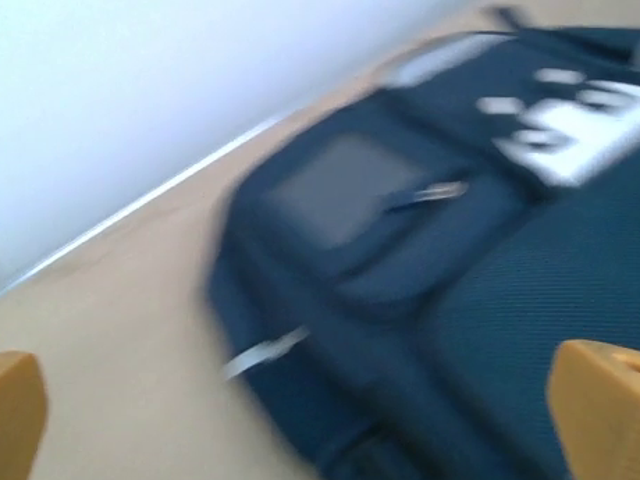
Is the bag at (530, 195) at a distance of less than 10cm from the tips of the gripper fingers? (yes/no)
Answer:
no
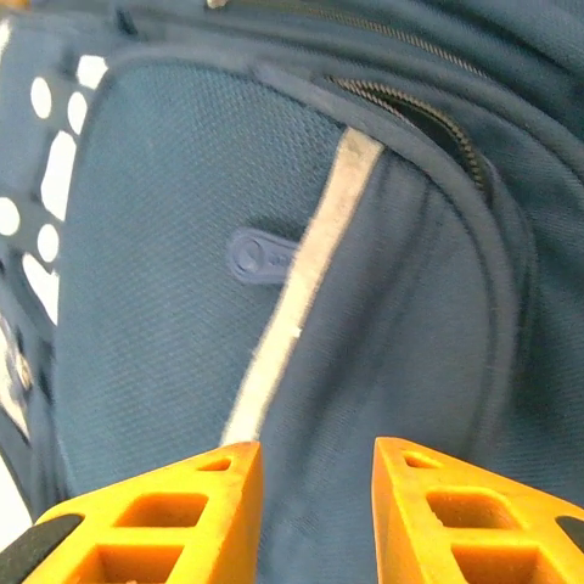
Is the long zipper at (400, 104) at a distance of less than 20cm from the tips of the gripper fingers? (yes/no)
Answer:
yes
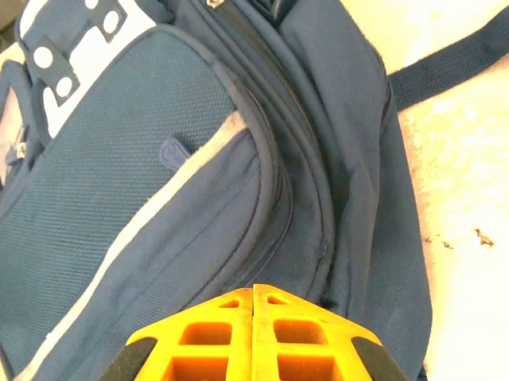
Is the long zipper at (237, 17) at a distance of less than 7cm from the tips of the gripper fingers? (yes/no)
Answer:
no
